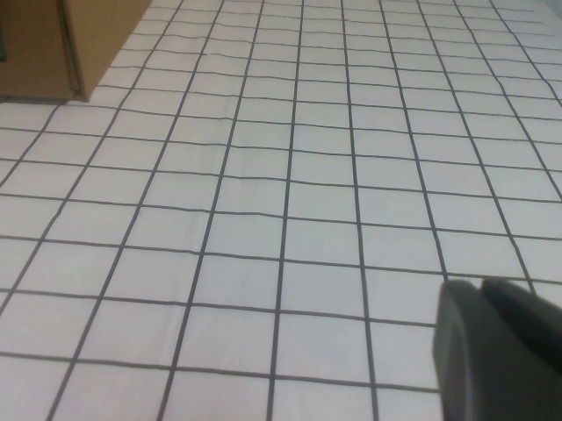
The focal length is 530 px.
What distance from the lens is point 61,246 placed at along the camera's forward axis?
0.317 meters

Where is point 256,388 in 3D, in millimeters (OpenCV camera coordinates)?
(-8, 81, 252)

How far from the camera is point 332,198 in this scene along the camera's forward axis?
0.366 meters

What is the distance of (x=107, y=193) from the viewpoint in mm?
357

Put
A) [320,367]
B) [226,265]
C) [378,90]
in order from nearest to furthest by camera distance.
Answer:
[320,367] < [226,265] < [378,90]

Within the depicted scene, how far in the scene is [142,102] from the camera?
45.2 cm

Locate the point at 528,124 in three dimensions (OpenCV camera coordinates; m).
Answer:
(0.220, -0.080, 0.464)

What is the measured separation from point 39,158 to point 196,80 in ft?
0.541

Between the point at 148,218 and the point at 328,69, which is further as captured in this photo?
the point at 328,69

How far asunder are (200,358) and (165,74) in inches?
12.31

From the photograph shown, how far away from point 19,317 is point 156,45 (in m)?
0.349

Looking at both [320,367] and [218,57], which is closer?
[320,367]

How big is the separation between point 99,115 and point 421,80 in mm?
299

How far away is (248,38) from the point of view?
56.7cm

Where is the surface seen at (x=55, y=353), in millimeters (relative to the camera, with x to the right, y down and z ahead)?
(-107, 67, 262)

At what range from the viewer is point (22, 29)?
398 mm

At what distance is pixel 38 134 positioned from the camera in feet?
1.334

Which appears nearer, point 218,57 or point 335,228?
point 335,228

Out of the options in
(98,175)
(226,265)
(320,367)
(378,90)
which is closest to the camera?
(320,367)

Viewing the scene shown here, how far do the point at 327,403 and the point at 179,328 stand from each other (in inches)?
3.32

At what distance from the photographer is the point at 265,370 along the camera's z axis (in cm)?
26.0

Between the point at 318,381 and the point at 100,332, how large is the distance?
11.3 cm

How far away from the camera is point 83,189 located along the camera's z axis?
359mm
